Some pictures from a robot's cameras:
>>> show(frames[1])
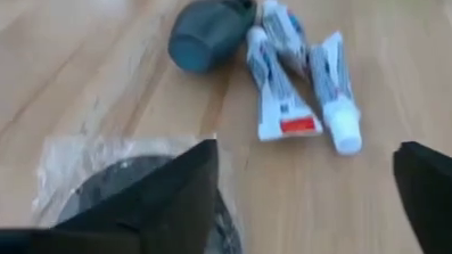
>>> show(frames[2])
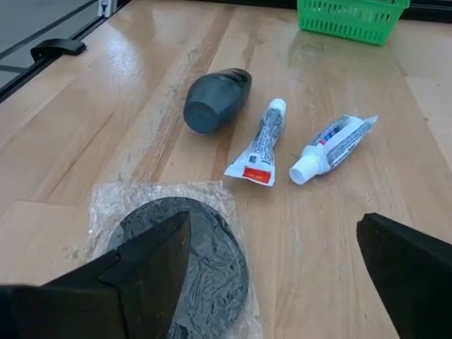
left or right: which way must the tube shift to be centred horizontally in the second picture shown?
left
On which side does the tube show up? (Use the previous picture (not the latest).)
right
